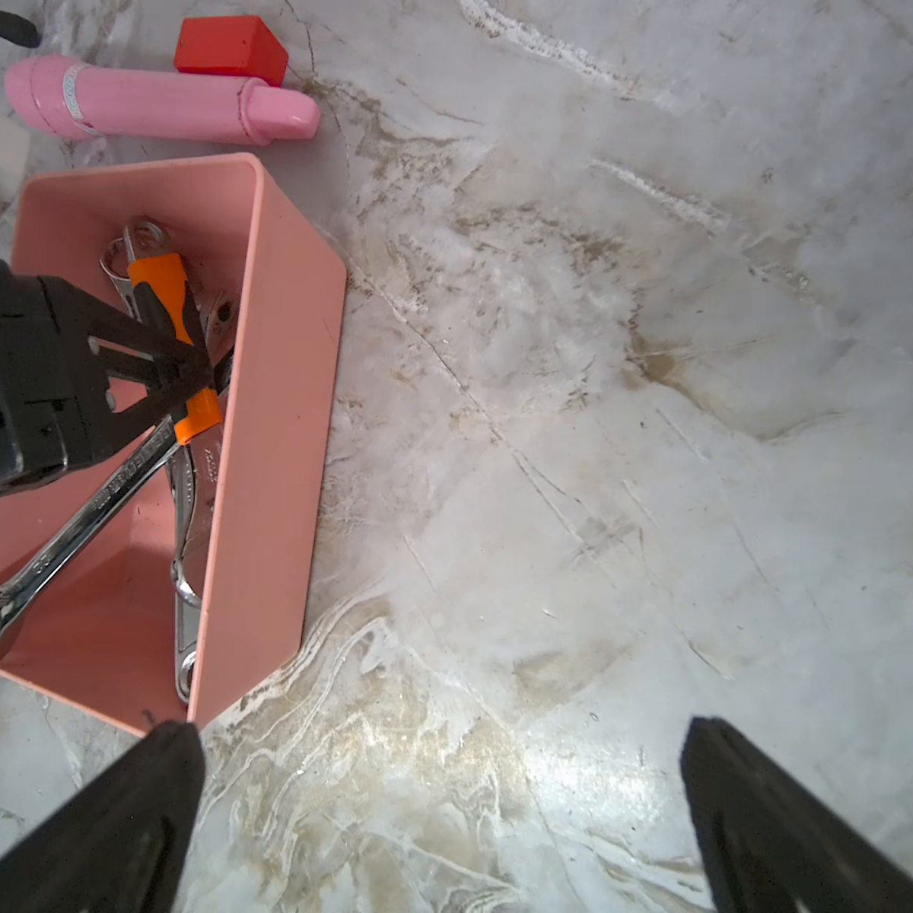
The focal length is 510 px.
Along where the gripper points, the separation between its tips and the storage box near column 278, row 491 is 15cm.
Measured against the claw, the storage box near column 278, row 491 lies left.
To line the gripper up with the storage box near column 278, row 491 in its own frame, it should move 8cm left and 4cm down.
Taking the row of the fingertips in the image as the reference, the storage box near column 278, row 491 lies above it.
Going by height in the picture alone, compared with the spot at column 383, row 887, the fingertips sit higher.
